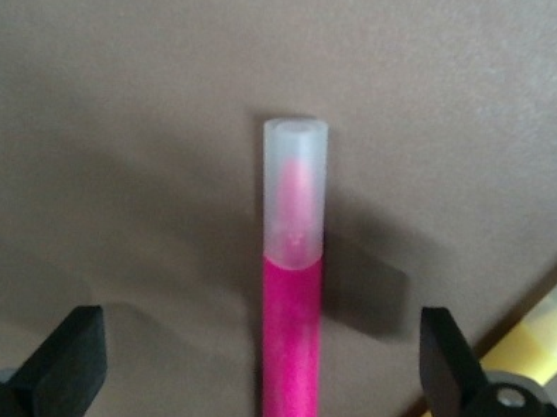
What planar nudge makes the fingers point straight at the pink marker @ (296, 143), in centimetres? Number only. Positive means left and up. [-1.0, 6.3]
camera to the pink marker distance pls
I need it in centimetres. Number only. 13.3
